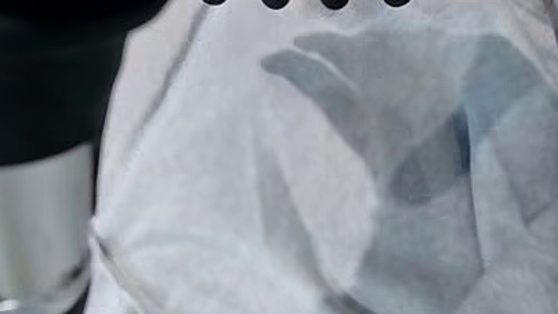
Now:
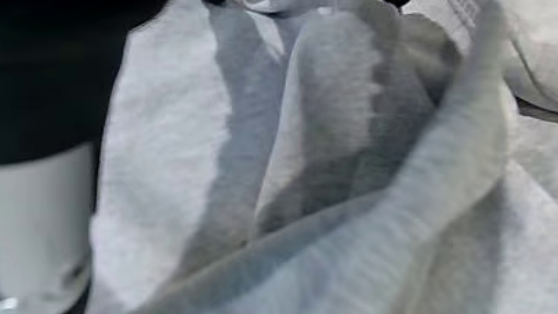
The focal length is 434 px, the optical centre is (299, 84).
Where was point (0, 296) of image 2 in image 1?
on the gripper
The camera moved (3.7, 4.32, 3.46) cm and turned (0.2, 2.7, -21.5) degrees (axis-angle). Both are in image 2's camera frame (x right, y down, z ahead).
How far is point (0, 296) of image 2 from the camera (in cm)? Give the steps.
In image 1: it moves with the camera, so can't triangulate
Depth ≈ 6.5 cm
